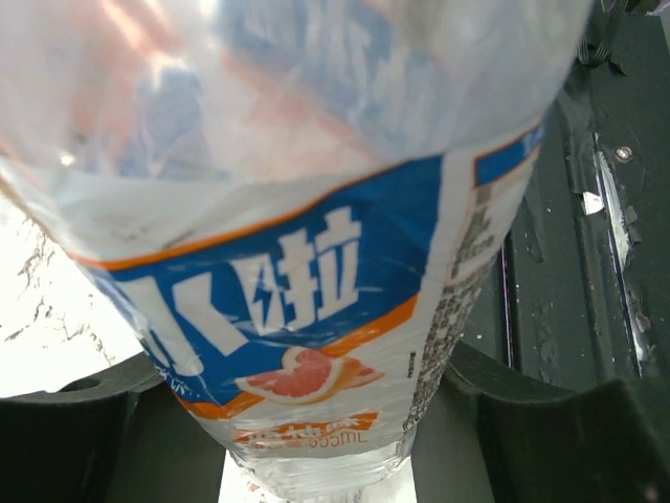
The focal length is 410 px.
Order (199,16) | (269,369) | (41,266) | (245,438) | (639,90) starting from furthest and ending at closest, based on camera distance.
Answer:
(639,90)
(41,266)
(245,438)
(269,369)
(199,16)

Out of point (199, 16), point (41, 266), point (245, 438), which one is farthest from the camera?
point (41, 266)

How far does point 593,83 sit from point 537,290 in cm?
16.9

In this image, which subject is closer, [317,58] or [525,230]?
[317,58]

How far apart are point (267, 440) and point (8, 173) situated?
7.0cm

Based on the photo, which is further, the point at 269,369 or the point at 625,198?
the point at 625,198

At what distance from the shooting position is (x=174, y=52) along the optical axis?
4.1 centimetres

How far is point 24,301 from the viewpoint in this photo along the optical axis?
23.6 centimetres

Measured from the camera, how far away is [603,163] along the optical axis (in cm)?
26.4

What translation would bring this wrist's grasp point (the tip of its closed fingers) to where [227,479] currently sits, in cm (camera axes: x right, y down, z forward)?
(-4.8, 9.0, 5.0)

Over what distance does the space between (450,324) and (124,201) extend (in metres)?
0.050

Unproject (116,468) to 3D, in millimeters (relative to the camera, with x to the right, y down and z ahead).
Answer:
(-34, 33, 62)

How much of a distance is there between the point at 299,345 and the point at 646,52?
37.2cm

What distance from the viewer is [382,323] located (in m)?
0.061

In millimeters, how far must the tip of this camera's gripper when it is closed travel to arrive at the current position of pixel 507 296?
140

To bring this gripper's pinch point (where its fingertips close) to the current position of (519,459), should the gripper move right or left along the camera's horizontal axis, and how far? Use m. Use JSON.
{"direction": "right", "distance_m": 0.031}

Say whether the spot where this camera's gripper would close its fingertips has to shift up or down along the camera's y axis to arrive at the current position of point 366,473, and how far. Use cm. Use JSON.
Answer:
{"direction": "down", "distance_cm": 4.5}

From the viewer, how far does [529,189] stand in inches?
10.37

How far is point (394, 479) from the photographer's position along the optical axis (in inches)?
7.81

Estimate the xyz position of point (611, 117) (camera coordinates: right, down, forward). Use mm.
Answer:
(188, -95, 278)

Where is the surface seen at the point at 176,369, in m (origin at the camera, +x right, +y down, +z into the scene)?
(-0.027, 0.019, 0.068)

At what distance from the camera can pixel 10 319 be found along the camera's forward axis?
0.762 feet

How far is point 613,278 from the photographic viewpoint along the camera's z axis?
236mm

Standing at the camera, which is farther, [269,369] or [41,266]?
[41,266]

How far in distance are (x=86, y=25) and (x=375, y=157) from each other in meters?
0.032

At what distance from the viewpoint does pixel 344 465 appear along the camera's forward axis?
0.111m
